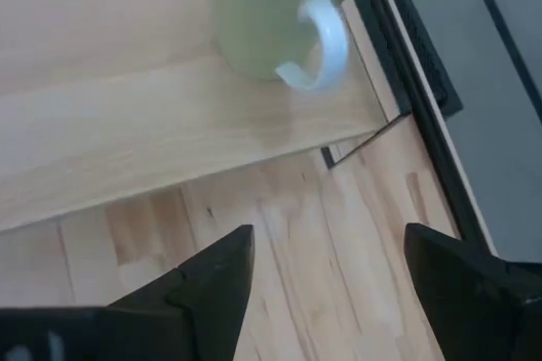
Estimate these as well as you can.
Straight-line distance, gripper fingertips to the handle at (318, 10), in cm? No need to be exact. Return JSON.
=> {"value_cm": 12}
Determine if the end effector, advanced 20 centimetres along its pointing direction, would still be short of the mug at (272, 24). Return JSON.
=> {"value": false}
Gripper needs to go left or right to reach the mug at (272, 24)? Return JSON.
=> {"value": "left"}
